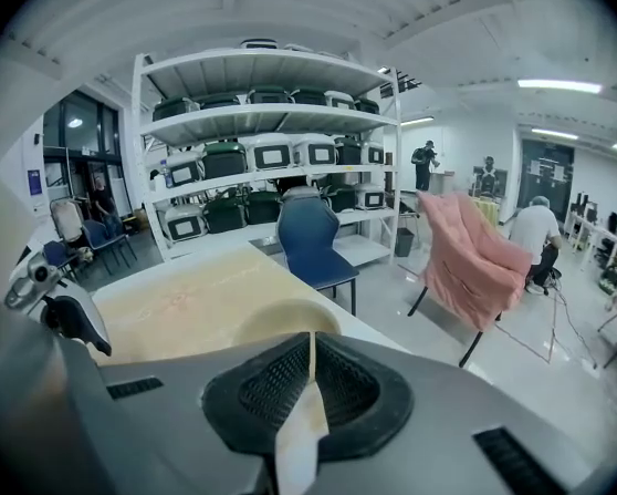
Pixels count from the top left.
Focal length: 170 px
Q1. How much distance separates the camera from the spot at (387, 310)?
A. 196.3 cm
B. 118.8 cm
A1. B

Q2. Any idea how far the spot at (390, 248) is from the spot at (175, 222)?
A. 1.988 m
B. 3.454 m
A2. A

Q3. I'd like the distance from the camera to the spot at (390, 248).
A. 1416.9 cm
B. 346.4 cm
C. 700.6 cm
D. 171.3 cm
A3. D

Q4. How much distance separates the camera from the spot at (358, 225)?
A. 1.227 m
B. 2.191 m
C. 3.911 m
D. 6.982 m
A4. B

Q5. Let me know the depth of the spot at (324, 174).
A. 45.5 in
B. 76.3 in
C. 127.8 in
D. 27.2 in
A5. B

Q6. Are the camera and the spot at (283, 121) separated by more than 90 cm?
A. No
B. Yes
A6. B

